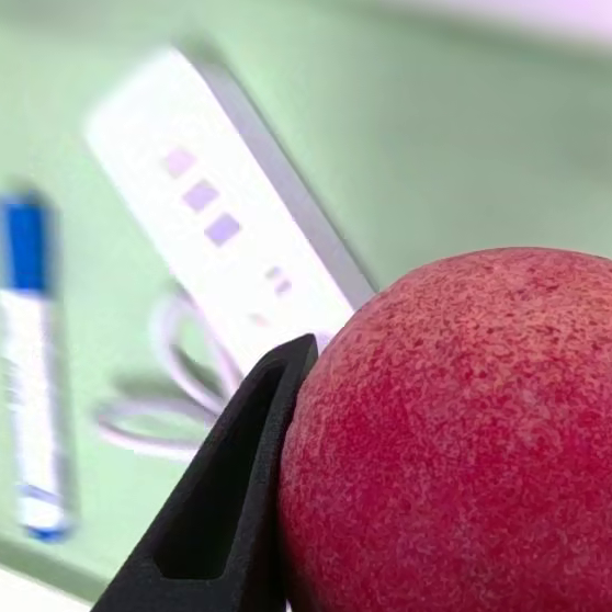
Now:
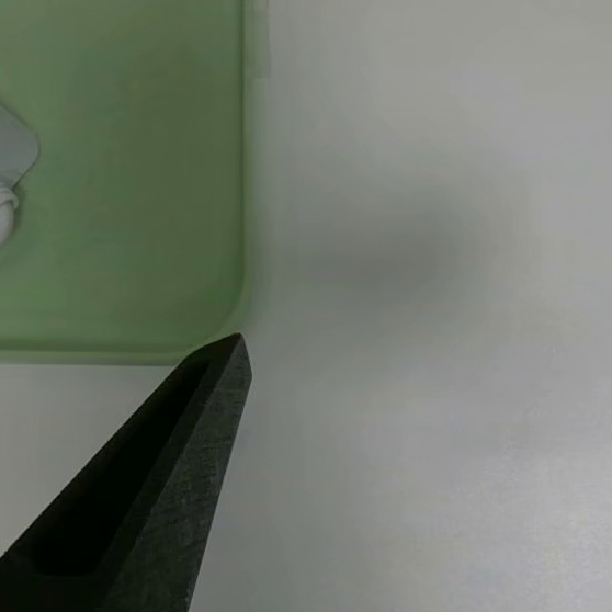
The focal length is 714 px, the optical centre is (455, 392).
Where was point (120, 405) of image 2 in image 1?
out of view
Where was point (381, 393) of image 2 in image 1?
out of view
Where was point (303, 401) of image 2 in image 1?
out of view
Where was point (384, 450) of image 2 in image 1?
out of view
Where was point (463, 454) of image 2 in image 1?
out of view
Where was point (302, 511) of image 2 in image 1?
out of view
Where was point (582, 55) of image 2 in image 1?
out of view
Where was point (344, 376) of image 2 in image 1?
out of view
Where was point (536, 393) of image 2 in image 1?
out of view
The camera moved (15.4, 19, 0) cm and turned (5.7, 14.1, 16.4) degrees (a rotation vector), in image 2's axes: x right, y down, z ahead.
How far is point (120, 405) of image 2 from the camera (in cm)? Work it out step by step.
Match in image 1: out of view, so can't triangulate
Depth by eye ≈ 28.1 cm
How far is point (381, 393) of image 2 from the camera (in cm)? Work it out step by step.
Match in image 1: out of view, so can't triangulate
Depth by eye ≈ 28.7 cm
